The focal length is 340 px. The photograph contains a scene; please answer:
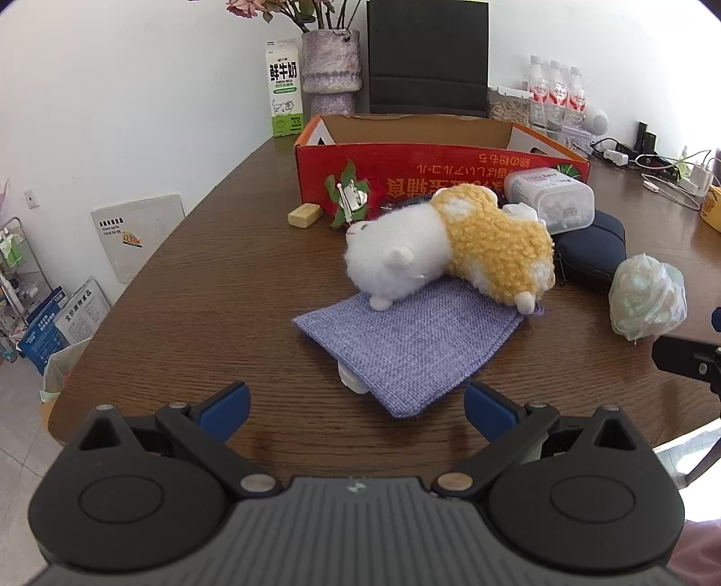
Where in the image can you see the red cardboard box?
(433, 176)

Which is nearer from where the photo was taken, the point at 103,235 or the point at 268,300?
the point at 268,300

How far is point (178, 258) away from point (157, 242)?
2.926ft

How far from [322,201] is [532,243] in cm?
22.2

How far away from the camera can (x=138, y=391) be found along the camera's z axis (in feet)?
0.571

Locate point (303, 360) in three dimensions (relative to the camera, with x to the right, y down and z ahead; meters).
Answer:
(-0.032, 0.035, 0.194)

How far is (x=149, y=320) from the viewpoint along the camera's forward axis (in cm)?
22.5

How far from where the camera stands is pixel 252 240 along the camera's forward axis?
30.7cm

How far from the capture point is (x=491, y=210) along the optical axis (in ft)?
0.660

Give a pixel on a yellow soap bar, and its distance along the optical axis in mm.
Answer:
(305, 215), 314 mm

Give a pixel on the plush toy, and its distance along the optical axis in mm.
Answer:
[451,248], 207 mm

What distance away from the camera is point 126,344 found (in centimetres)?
20.4

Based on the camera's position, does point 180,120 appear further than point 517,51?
Yes

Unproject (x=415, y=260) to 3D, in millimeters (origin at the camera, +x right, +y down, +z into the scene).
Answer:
(35, -25, 202)

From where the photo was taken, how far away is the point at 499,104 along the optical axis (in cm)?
60.9

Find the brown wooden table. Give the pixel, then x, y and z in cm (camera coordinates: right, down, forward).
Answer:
(203,280), at (-12.9, -1.8, 26.1)

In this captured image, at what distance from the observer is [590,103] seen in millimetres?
642

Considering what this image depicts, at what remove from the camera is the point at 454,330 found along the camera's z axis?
0.643ft

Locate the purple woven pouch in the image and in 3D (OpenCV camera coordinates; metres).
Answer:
[406,343], at (0.027, 0.023, 0.189)

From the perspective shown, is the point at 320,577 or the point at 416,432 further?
the point at 416,432

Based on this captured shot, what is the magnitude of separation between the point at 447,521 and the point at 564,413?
148mm

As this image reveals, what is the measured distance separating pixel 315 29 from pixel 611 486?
2.686 feet
